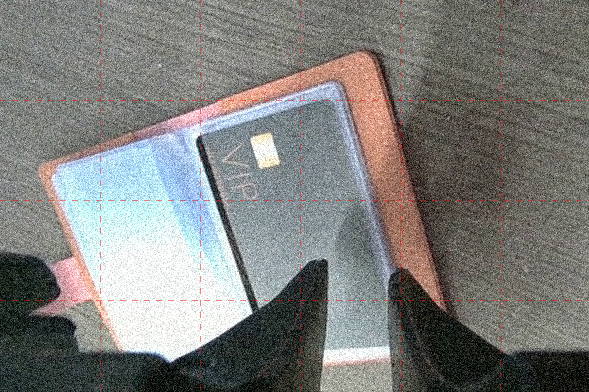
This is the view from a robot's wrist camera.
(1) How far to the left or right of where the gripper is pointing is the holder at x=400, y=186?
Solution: Roughly 1.4 centimetres right for the holder at x=400, y=186.
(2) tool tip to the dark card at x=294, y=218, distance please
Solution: It's 3.5 centimetres.
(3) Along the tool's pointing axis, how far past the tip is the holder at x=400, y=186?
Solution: Around 2.4 centimetres forward.
